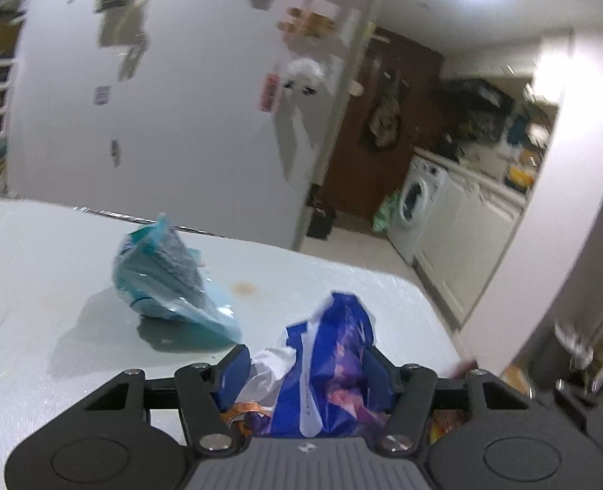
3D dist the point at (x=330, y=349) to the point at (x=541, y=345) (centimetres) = 142.8
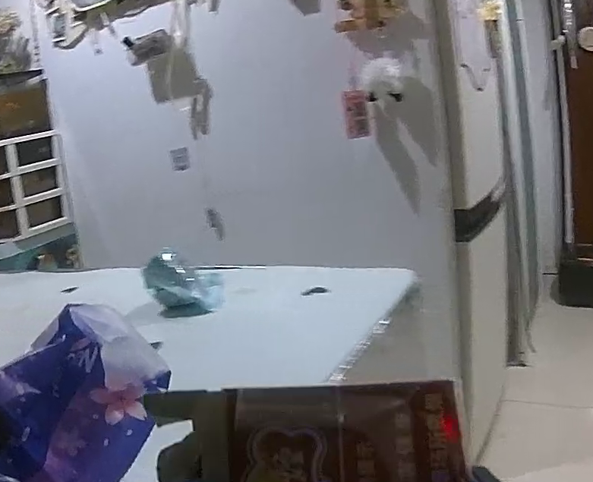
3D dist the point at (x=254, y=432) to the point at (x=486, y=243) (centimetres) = 133.9
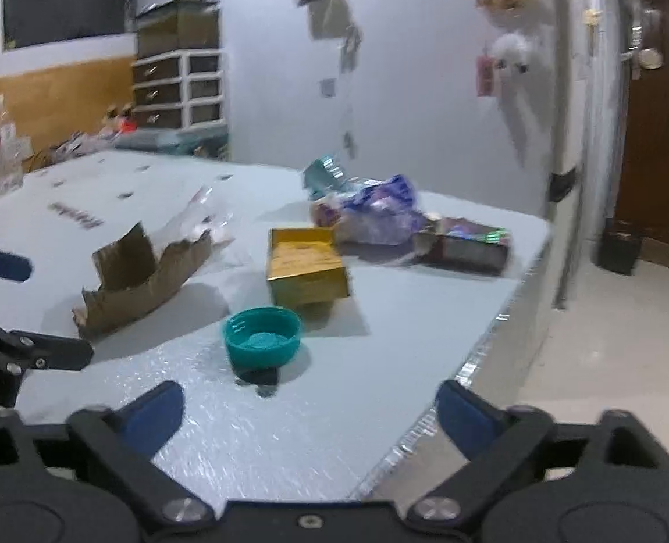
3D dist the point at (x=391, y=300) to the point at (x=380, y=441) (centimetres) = 14.7
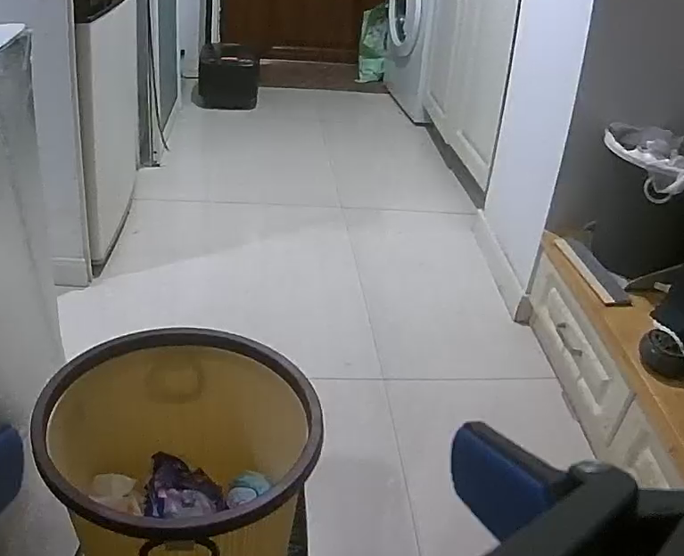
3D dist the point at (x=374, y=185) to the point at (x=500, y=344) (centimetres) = 86.8
